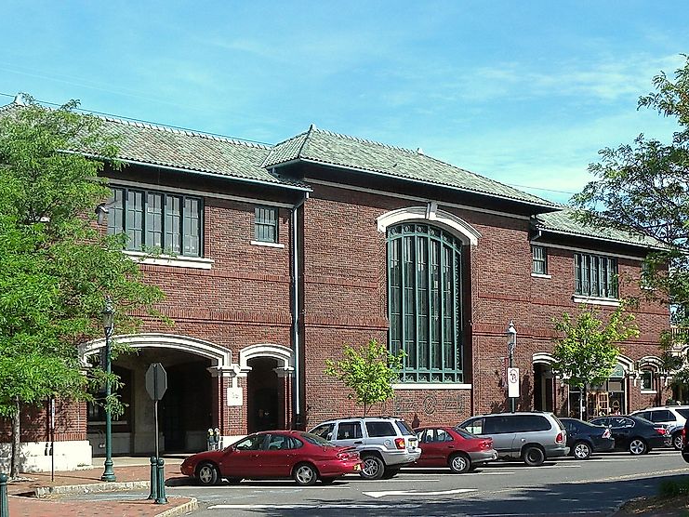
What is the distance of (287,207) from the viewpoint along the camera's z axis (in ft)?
113

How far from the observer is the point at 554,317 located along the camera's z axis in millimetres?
43472

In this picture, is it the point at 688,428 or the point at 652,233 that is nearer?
the point at 652,233

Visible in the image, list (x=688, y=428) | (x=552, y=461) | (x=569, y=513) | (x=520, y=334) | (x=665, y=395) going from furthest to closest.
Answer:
(x=665, y=395), (x=520, y=334), (x=552, y=461), (x=688, y=428), (x=569, y=513)

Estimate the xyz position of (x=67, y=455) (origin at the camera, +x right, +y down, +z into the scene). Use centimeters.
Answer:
(-743, 527, 2888)

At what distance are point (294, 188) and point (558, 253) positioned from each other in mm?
14647

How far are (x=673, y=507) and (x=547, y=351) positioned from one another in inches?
1025

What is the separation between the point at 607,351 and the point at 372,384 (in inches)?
488

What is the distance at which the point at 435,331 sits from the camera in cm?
3871

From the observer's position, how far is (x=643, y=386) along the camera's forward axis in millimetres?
47729

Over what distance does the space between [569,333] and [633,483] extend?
60.6 ft

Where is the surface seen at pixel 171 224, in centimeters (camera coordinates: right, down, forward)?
(-509, -100, 3174)

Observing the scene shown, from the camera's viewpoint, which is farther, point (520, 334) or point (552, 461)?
point (520, 334)

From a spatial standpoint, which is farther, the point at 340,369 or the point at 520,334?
the point at 520,334

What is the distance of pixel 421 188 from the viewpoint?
125ft

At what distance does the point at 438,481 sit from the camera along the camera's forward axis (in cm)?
2629

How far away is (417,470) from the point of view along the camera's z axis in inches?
1195

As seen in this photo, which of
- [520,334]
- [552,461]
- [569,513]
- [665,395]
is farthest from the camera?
[665,395]

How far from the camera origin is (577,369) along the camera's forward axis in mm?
41824

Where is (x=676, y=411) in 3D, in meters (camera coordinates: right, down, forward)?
(11.30, 5.21, 36.98)

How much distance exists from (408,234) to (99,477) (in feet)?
50.7

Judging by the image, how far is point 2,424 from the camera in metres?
28.0

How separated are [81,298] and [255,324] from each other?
8931mm
